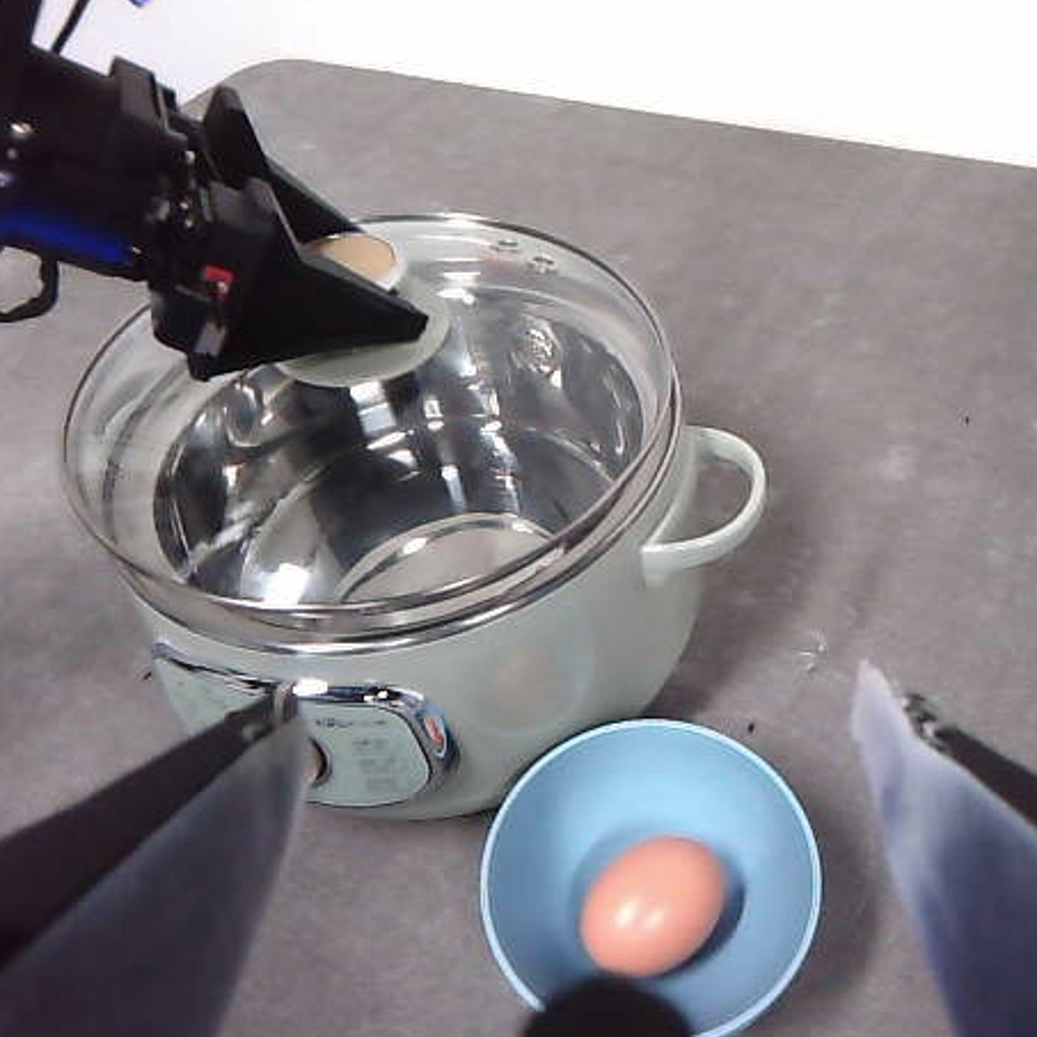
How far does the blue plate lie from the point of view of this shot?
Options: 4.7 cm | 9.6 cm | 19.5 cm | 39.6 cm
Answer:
39.6 cm
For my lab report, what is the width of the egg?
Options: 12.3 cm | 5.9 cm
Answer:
5.9 cm
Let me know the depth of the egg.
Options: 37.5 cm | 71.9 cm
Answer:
37.5 cm
